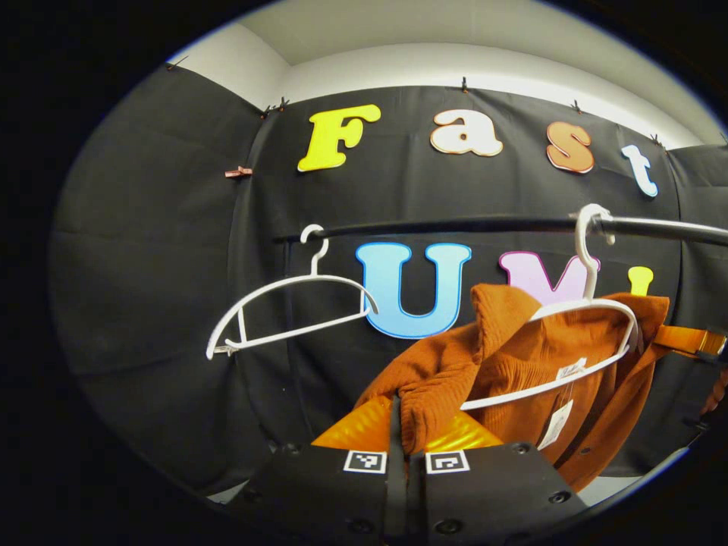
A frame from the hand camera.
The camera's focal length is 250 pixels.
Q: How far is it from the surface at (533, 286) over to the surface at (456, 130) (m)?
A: 0.597
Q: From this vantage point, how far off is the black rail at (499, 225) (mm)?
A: 179
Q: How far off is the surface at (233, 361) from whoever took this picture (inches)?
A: 30.6
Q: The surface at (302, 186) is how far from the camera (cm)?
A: 74.3
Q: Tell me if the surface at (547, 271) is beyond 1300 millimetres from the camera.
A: Nope.
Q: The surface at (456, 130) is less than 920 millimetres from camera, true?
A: Yep.
